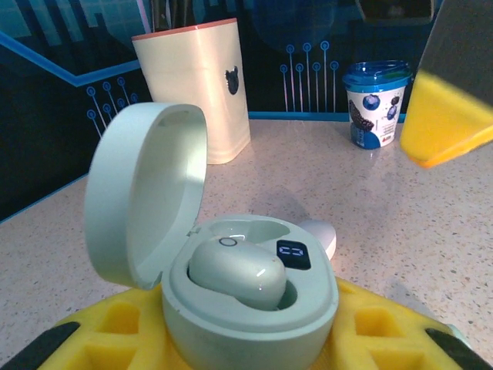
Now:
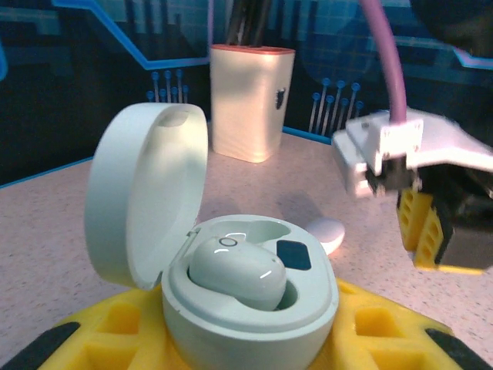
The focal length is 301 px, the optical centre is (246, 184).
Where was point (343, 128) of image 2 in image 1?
[323, 97]
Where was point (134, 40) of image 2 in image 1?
[50, 55]
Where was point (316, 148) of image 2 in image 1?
[294, 128]
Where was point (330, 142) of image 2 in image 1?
[311, 118]
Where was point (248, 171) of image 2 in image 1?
[215, 176]
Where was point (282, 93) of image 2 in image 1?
[234, 74]
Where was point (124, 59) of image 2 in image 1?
[44, 81]
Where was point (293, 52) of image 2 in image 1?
[233, 20]
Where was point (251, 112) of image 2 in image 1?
[200, 105]
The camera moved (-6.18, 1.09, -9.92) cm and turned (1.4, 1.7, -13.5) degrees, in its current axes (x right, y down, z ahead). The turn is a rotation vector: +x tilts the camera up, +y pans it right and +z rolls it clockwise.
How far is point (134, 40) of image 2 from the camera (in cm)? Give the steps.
Match in image 1: (50, 55)
Lens distortion: small
With the camera's turn undone = (50, 55) rotated by (-1.4, -1.7, 13.5) degrees = (75, 18)
Parallax in x = 75 - 134 = -59 px
Pixels from centre = 75 - 246 = -171 px
Depth = (focal length * move right - pixels from centre * move ahead) / parallax = (301 * (-6.18) - (-171) * (-9.92)) / (-59) = (-1860.18 - 1696.32) / (-59) = -3556.5 / (-59) = 60.3 cm
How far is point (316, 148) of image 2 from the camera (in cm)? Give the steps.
Match in image 1: (294, 128)
Lens distortion: small
With the camera's turn undone = (294, 128) rotated by (-1.4, -1.7, 13.5) degrees = (296, 147)
Parallax in x = 296 - 316 = -20 px
Pixels from centre = 296 - 246 = 50 px
Depth = (focal length * move right - pixels from centre * move ahead) / parallax = (301 * (-6.18) - 50 * (-9.92)) / (-20) = (-1860.18 - (-496)) / (-20) = -1364.18 / (-20) = 68.2 cm
